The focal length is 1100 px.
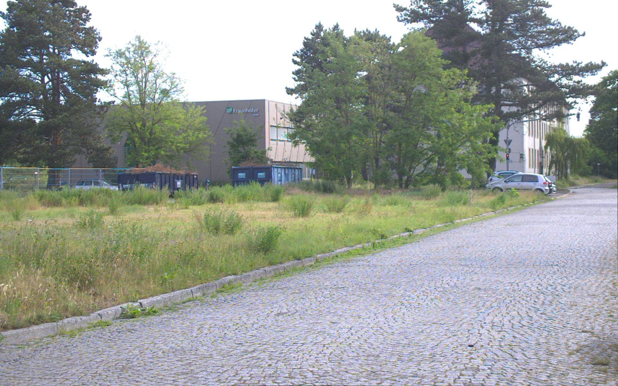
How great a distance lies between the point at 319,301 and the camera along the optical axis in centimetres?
1364

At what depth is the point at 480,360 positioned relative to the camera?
30.5ft

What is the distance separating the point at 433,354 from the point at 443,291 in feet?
16.4

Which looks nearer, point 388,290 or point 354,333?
point 354,333

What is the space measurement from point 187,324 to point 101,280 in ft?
8.23

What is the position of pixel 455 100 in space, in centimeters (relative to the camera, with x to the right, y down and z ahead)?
(907, -535, 6730)

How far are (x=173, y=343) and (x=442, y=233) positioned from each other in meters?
19.6

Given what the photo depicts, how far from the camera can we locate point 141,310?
13054mm

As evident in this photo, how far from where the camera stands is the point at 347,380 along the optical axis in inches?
326

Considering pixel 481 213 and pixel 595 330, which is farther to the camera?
pixel 481 213

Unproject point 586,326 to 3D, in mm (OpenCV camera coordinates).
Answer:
(2908, 1425, 11467)

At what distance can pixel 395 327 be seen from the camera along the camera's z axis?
1126cm

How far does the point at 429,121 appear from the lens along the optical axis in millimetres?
65806

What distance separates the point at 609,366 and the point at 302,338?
2.89 meters

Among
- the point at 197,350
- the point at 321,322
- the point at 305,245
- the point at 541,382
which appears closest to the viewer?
the point at 541,382

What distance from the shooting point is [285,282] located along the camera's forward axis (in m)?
16.5

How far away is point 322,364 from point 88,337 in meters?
3.05

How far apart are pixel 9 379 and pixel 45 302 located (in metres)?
3.58

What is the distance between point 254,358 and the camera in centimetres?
926

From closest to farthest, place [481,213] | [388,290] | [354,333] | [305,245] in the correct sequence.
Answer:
[354,333], [388,290], [305,245], [481,213]

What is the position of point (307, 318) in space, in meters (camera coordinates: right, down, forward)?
(0.01, 1.40, 12.04)

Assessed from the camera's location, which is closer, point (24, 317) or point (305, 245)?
point (24, 317)

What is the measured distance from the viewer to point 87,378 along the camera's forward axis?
8.52 meters
